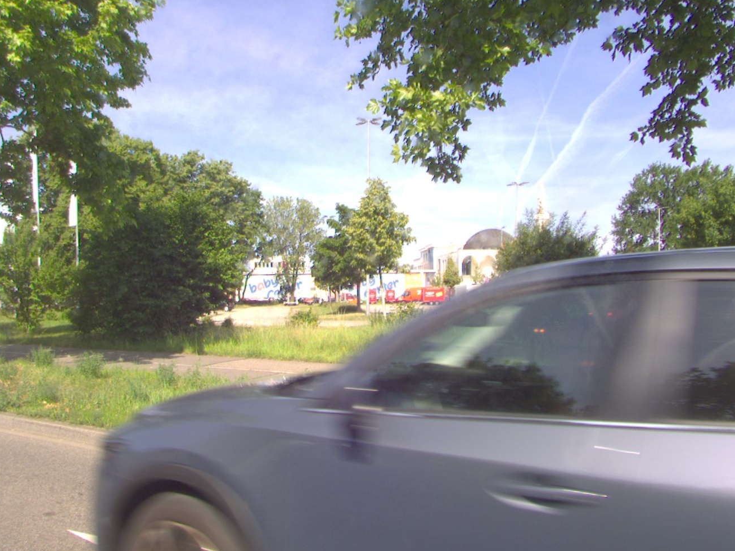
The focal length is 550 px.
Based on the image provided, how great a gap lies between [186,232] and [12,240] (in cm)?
1008

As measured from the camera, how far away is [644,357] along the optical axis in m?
1.94

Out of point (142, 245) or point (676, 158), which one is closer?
point (676, 158)

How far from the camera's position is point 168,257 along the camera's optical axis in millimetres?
18607

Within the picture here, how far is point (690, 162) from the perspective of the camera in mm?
7674

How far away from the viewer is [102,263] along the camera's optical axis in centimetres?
1885

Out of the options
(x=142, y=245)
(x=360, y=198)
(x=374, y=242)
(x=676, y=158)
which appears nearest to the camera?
(x=676, y=158)

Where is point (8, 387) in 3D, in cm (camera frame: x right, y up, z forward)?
(-603, -179, 878)

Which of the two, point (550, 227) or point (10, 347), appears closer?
point (550, 227)

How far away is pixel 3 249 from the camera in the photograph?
21824 mm

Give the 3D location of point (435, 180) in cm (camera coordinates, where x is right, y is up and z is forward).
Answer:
(86, 116, 724)

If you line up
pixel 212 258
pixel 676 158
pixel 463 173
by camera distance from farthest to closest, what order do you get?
pixel 212 258 → pixel 676 158 → pixel 463 173

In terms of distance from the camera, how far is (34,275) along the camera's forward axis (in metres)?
23.1

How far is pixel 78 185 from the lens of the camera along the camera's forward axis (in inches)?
557

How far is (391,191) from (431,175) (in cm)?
1707

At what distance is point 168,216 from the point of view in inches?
746

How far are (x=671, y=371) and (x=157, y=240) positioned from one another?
1830cm

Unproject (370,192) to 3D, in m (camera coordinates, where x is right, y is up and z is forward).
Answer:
(0.10, 3.46, 24.22)

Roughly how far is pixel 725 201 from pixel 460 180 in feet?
90.0

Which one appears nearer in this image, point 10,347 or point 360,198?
point 10,347

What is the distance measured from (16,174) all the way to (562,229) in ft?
47.4

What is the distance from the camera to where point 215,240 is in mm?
19509

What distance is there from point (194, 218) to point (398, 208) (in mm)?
8678
